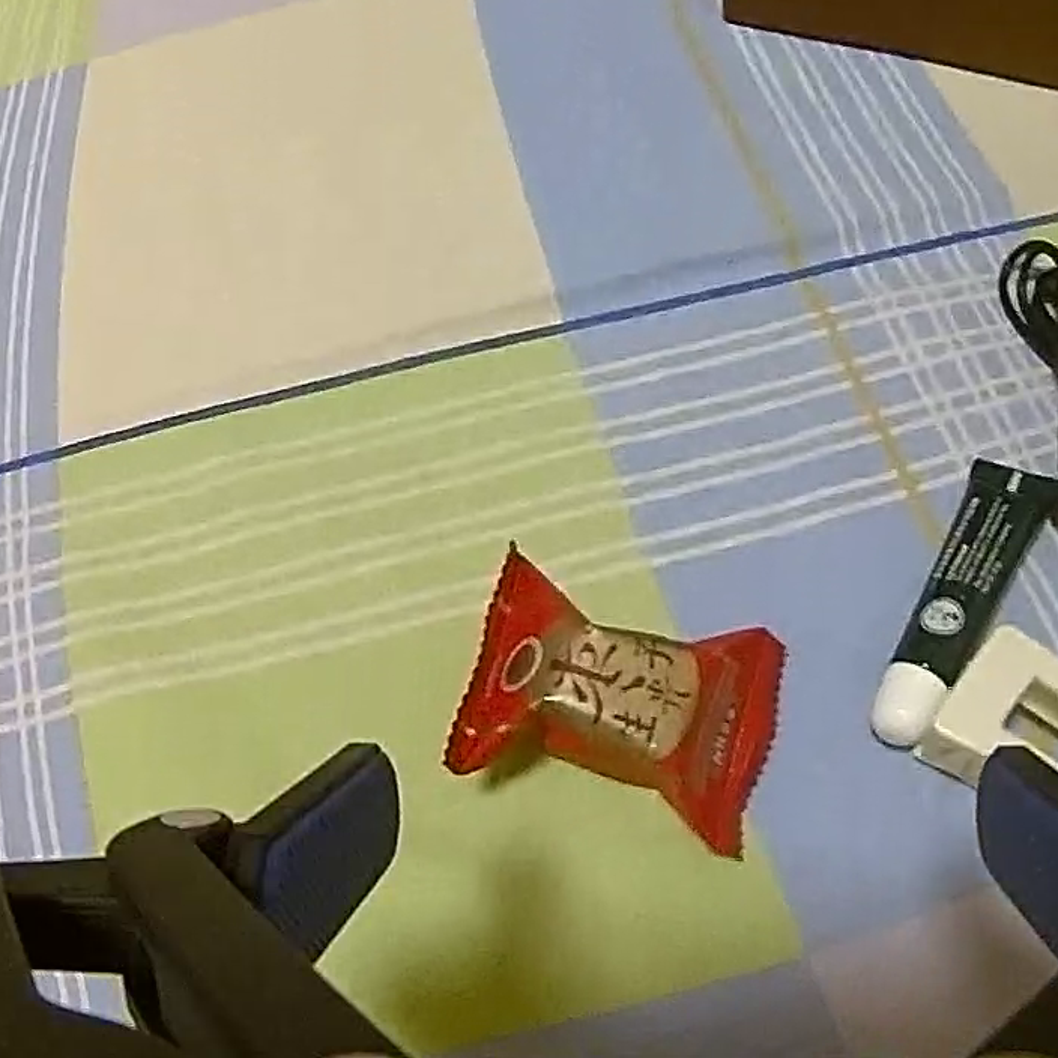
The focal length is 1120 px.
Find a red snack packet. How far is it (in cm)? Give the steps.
Location: (681, 717)
Opposite edges: (479, 657), (767, 747)
Size in the image = sqrt((767 - 479)^2 + (747 - 657)^2) = 302 px
True size: about 6.4 cm
Distance from the camera = focal length * true size / size in the image = 1120 * 6.4 / 302 = 23.7 cm
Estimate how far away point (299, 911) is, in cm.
10.7
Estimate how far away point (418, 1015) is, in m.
0.213
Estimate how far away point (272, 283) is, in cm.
30.0
